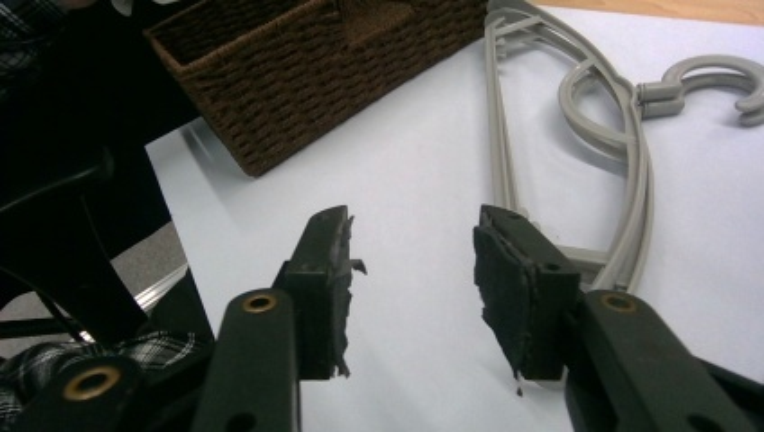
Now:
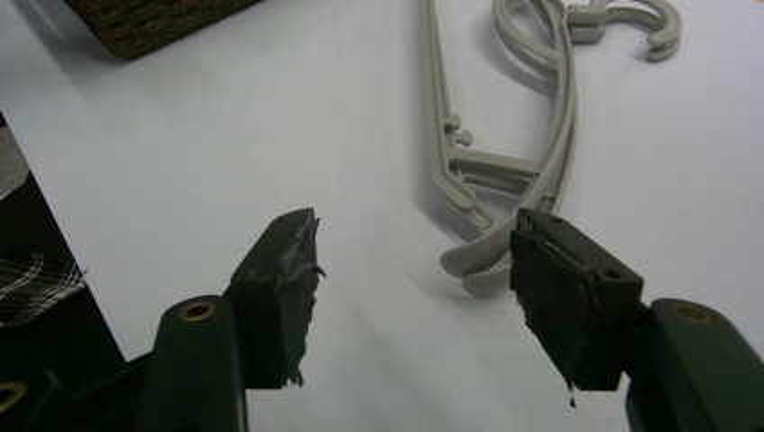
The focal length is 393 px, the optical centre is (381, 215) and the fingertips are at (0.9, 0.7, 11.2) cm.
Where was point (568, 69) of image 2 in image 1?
[637, 145]
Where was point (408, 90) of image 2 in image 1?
[480, 183]
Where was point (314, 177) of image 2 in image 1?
[398, 271]
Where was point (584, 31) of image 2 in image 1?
[660, 105]
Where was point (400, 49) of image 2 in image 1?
[473, 143]
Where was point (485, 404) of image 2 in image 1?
out of view
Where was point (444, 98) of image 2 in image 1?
[510, 182]
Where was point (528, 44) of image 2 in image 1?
[592, 128]
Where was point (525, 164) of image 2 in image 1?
[598, 254]
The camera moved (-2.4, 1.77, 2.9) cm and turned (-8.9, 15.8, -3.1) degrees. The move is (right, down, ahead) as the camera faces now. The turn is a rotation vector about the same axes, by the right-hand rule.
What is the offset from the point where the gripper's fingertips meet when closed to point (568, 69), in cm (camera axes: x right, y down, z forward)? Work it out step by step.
Match in image 1: (637, 145)
Lens distortion: small
With the camera's turn undone = (637, 145) rotated by (8.9, -15.8, 3.1) degrees = (514, 103)
Shift in x = 514 - 568 = -54 px
Pixels from centre = 514 - 381 = 133 px
Depth = (focal length * move right - pixels from centre * move ahead) / shift = (393 * (-2.4) - 133 * 2.9) / (-54) = (-943.2 - 385.7) / (-54) = -1328.9 / (-54) = 24.6 cm
Right of the camera = (x - centre x) * depth / focal length = (568 - 381) * 24.6 / 393 = 11.7 cm
Down from the camera = (y - centre y) * depth / focal length = (69 - 215) * 24.6 / 393 = -9.1 cm
Offset = (right, down, depth) - fingertips = (11.7, -9.1, 24.6) - (0.9, 0.7, 11.2) = (10.8, -9.8, 13.4) cm
Between the fingers? no
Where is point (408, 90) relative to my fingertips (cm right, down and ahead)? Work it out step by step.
Match in image 1: (480, 183)
Lens distortion: small
With the camera's turn undone = (480, 183) rotated by (8.9, -15.8, 3.1) degrees = (374, 124)
Shift in x = 374 - 408 = -34 px
Pixels from centre = 374 - 381 = -7 px
Depth = (focal length * move right - pixels from centre * move ahead) / shift = (393 * (-2.4) - (-7) * 2.9) / (-34) = (-943.2 - (-20.3)) / (-34) = -922.9 / (-34) = 27.1 cm
Right of the camera = (x - centre x) * depth / focal length = (408 - 381) * 27.1 / 393 = 1.9 cm
Down from the camera = (y - centre y) * depth / focal length = (90 - 215) * 27.1 / 393 = -8.6 cm
Offset = (right, down, depth) - fingertips = (1.9, -8.6, 27.1) - (0.9, 0.7, 11.2) = (1.0, -9.3, 15.9) cm
Between the fingers? no
